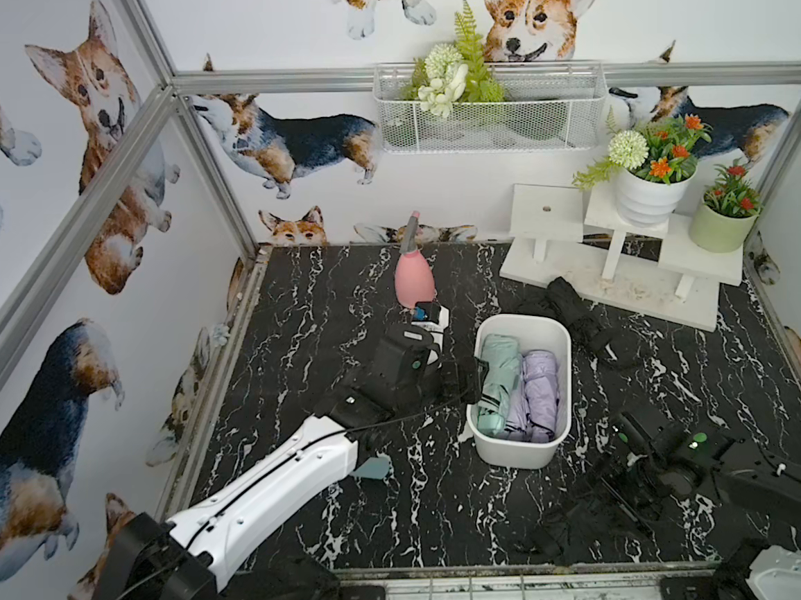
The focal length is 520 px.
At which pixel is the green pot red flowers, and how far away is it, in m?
(722, 217), 0.937 m
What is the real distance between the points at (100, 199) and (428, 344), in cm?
51.5
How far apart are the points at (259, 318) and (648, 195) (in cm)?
82.8
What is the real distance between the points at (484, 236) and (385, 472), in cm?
61.3
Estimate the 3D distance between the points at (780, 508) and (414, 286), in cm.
74.7
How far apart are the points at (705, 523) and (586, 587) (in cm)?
22.3
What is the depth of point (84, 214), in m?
0.706
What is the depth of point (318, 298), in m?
1.151
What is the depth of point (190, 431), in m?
0.996
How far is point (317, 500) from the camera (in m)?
0.865
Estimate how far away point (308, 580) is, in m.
0.642
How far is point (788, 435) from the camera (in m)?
0.929
